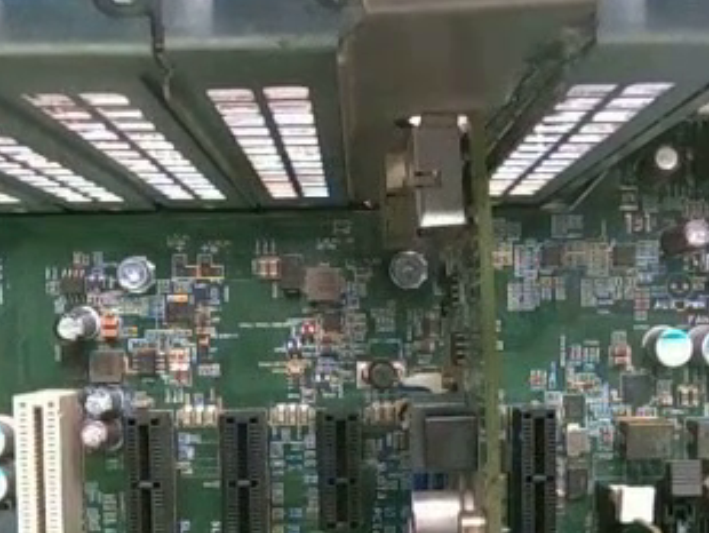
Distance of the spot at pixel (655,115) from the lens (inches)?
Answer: 4.7
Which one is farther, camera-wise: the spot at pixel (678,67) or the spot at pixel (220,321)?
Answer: spot at pixel (220,321)
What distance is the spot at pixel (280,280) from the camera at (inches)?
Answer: 7.7
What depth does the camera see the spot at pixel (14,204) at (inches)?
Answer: 7.3
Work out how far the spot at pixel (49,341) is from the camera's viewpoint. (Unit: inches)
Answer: 7.7
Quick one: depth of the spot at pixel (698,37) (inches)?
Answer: 3.5
